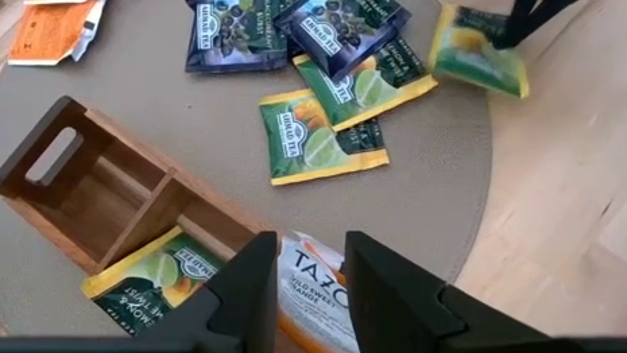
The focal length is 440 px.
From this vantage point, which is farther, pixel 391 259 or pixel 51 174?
pixel 51 174

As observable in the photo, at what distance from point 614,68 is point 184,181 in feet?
0.92

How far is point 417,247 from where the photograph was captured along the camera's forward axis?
27.0 cm

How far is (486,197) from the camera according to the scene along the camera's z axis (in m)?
0.28

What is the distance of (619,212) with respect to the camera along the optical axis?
269 mm

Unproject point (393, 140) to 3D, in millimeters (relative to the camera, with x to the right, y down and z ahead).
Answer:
(51, -23, 292)

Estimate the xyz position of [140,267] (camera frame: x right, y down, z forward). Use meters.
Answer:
(-0.095, 0.050, 0.232)

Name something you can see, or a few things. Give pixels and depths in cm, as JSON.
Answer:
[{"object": "long brown wooden tray", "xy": [123, 248], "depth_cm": 23.6}]

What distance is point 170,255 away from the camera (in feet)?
0.81

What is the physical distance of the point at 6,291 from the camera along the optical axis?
0.28 meters

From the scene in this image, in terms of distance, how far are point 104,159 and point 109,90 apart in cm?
6.1

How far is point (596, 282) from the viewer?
10.16 inches

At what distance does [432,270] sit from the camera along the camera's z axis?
0.27 meters

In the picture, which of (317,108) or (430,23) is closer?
(317,108)

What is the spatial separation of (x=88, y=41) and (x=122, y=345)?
35.7cm

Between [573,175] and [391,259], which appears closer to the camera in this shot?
[391,259]

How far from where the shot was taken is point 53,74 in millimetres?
329

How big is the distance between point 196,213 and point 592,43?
282 millimetres
